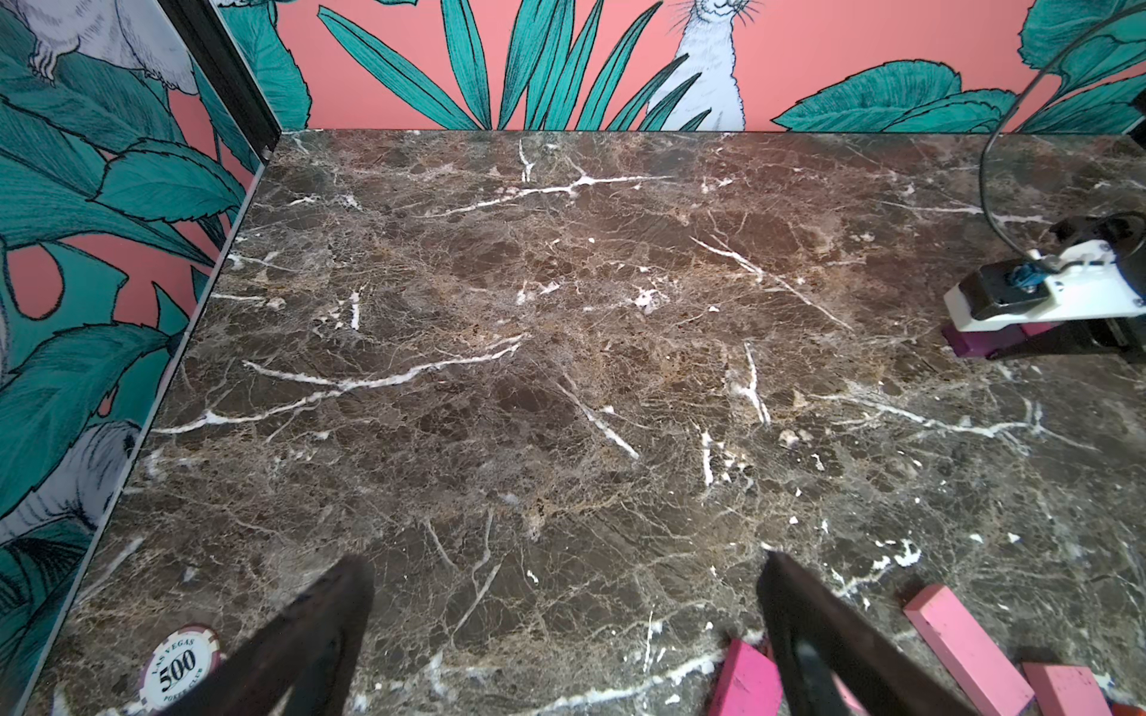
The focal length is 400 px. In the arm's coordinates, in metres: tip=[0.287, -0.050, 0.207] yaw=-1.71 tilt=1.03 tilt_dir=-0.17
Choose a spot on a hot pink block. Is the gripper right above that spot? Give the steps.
Hot pink block: at (992, 682)
Spot straight below the gripper: (547, 602)
Error right in the picture ≈ 0.267 m
Error up in the picture ≈ -0.037 m
Picture right, in the arm's axes = (cos(yaw), sin(yaw)) = (cos(-1.71), sin(-1.71)) = (-0.139, -0.990)
Picture up, in the arm's axes = (-sin(yaw), cos(yaw)) = (0.990, -0.139)
Move = error right × picture right + error up × picture up = 0.267 × (-0.139, -0.990) + (-0.037) × (0.990, -0.139) = (-0.074, -0.259) m
Goal = tip + move = (0.287, -0.050) + (-0.074, -0.259) = (0.213, -0.309) m
Length of the move = √((-0.074)² + (-0.259)²) = 0.269 m
Lined up (within 0.02 m)? 0.269 ≥ 0.02, so no
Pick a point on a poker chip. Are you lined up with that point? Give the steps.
Poker chip: at (188, 654)
Spot straight below the gripper: (547, 602)
Error right in the picture ≈ -0.211 m
Error up in the picture ≈ -0.025 m
Picture right, in the arm's axes = (cos(yaw), sin(yaw)) = (cos(-1.71), sin(-1.71)) = (-0.139, -0.990)
Picture up, in the arm's axes = (-sin(yaw), cos(yaw)) = (0.990, -0.139)
Move = error right × picture right + error up × picture up = -0.211 × (-0.139, -0.990) + (-0.025) × (0.990, -0.139) = (0.005, 0.212) m
Goal = tip + move = (0.287, -0.050) + (0.005, 0.212) = (0.292, 0.162) m
Length of the move = √(0.005² + 0.212²) = 0.212 m
Lined up (within 0.02 m)? 0.212 ≥ 0.02, so no
